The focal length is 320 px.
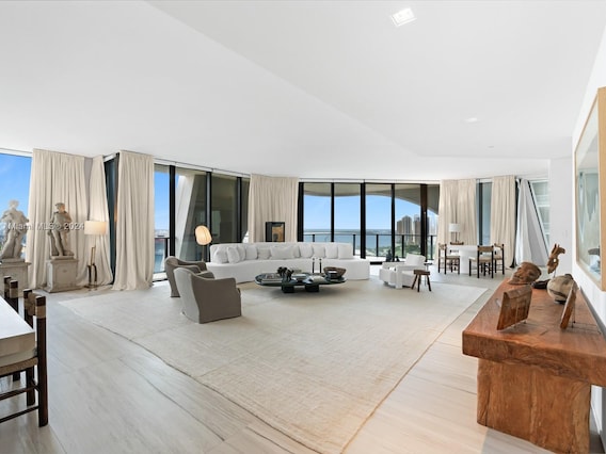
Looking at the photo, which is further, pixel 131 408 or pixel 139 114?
pixel 139 114

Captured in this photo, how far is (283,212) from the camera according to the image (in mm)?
10122

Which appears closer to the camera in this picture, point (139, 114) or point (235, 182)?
point (139, 114)

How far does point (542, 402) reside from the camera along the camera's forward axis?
6.14 feet

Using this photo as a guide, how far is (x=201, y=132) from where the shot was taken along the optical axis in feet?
16.5

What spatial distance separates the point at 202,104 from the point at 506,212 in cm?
945

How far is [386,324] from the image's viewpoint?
13.9 feet

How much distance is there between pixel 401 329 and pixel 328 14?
11.5ft

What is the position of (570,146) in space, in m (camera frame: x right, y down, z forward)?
(3.98, -1.20, 5.00)

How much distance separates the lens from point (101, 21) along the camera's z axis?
7.21 feet

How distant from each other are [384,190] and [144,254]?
764cm

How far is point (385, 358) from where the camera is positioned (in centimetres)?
317

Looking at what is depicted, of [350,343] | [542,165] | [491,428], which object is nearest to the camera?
[491,428]

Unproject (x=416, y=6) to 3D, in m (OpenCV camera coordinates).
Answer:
(0.61, -1.19, 1.77)

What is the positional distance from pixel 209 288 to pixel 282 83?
2678mm

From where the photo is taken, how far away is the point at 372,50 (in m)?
2.24

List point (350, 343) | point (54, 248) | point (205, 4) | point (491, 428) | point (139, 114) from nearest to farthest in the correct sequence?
point (205, 4), point (491, 428), point (350, 343), point (139, 114), point (54, 248)

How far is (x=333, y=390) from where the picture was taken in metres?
2.54

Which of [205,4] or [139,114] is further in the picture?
[139,114]

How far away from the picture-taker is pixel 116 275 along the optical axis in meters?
6.28

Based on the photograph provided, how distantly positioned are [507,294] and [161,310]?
445 cm

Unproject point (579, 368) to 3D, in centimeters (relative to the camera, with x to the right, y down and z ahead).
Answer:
(131, 67, 159)

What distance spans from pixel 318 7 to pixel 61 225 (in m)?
6.48
